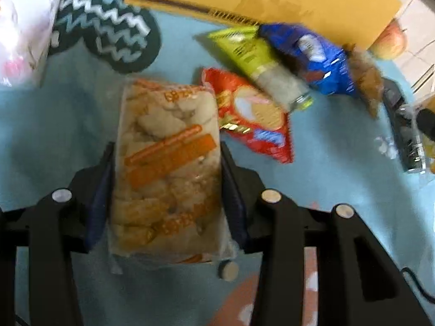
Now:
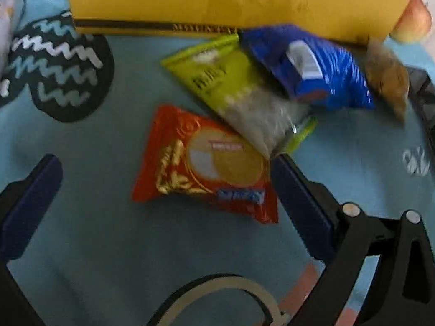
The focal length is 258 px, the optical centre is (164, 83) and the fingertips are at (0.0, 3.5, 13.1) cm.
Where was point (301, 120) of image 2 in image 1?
[304, 93]
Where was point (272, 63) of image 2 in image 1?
[287, 48]
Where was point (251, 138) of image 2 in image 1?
[275, 96]
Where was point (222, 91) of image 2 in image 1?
[255, 61]
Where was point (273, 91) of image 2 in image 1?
[288, 69]
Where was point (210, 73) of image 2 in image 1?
[245, 47]
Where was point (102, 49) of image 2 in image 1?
[149, 19]
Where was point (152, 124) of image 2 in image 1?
[200, 79]
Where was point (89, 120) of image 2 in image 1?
[142, 73]
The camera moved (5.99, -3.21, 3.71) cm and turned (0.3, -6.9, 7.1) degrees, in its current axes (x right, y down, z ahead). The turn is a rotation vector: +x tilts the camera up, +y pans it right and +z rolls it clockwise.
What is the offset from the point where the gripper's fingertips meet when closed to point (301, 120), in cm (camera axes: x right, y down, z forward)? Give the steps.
Same point in image 1: (304, 93)
Lens distortion: too large to triangulate
Estimated depth ~ 15.9 cm
Right of the camera ~ 9.4 cm
Down from the camera ~ 2.6 cm
From the fingertips = (right, down, depth) - fingertips = (9.4, 2.6, 15.9) - (0.0, 3.5, 13.1) = (9.4, -0.9, 2.8) cm
Is that point where the fingertips would close? no
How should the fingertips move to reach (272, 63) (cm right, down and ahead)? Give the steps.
Same point in image 1: (287, 48)
Lens distortion: too large to triangulate
Estimated depth ~ 16.0 cm
Right of the camera ~ 7.1 cm
Down from the camera ~ -1.3 cm
From the fingertips = (right, down, depth) - fingertips = (7.1, -1.3, 16.0) - (0.0, 3.5, 13.1) = (7.1, -4.8, 2.9) cm
Is that point where the fingertips would close? no
